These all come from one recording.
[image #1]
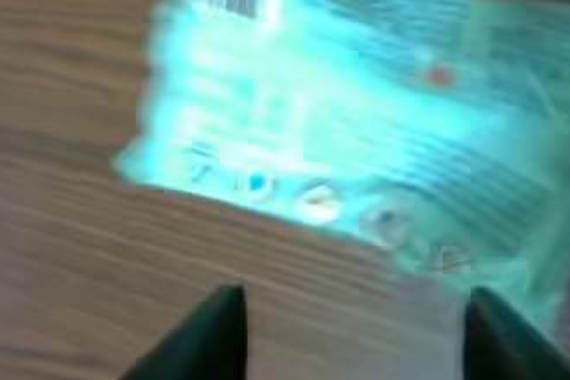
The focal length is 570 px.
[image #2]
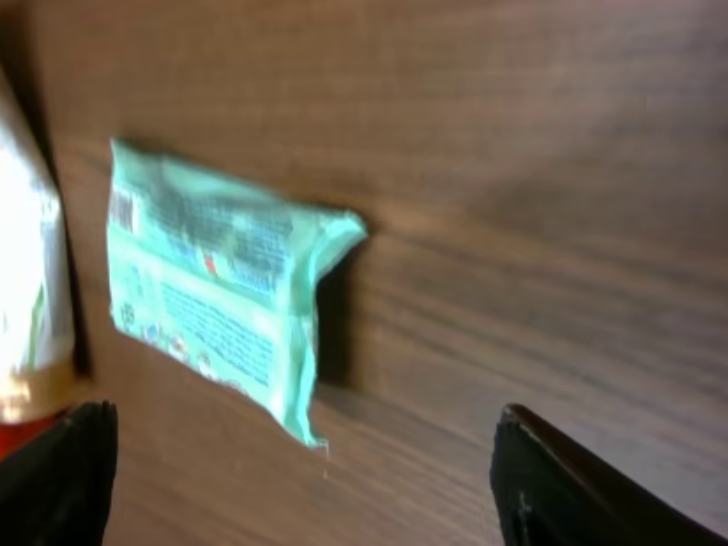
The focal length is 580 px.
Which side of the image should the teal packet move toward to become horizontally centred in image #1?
Left.

